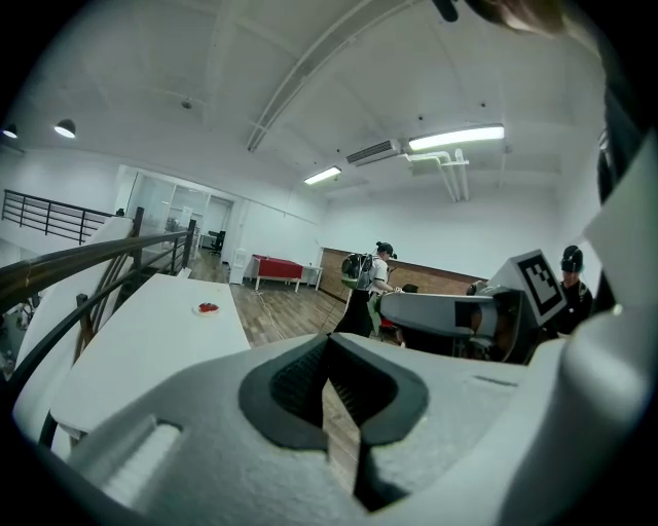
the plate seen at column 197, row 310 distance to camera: 0.63 m.
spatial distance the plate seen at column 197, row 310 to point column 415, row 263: 3.31 m.
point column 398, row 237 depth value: 3.22 m.
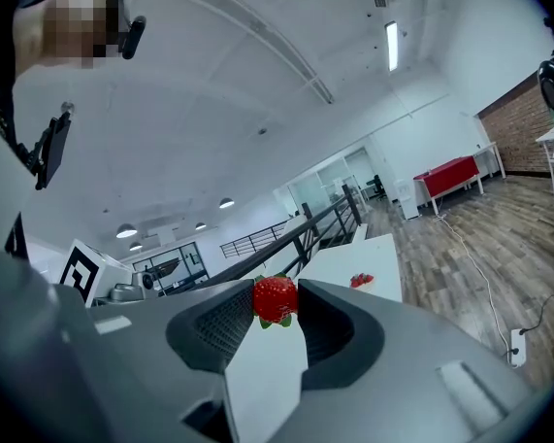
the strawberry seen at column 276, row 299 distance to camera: 0.10 m.
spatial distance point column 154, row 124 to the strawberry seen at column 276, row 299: 3.52 m.
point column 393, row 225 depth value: 2.72 m.
